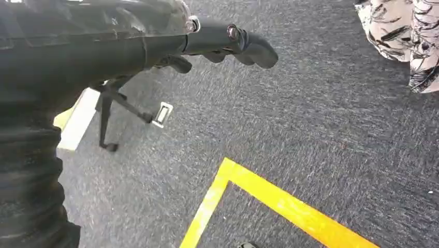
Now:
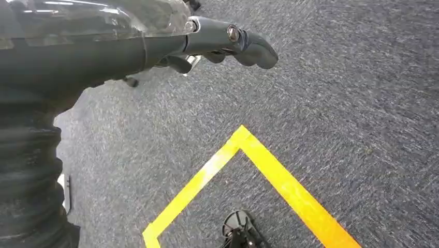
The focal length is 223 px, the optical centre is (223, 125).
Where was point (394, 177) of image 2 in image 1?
[371, 163]
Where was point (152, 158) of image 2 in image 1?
[146, 218]
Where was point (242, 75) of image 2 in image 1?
[214, 112]
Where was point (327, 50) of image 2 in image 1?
[280, 71]
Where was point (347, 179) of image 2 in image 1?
[333, 178]
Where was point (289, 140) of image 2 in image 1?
[271, 158]
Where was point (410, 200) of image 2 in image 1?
[392, 180]
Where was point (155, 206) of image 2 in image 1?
out of view
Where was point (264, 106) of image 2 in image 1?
[241, 134]
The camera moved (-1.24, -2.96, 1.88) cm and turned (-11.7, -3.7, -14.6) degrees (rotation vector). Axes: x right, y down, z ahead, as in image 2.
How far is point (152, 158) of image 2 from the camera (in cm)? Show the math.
Match in image 1: (146, 218)
Lens distortion: small
Without the rotation = (146, 218) rotated by (11.7, 3.7, 14.6) degrees = (151, 149)
Shift in y = 149 - 158 = -9 px, too small to triangulate
Estimated depth: about 71.7 cm
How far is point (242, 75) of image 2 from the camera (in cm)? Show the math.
Match in image 1: (214, 112)
Lens distortion: small
Without the rotation = (214, 112) rotated by (11.7, 3.7, 14.6) degrees = (238, 66)
Shift in y = 66 - 75 = -9 px, too small to triangulate
Estimated depth: about 60.9 cm
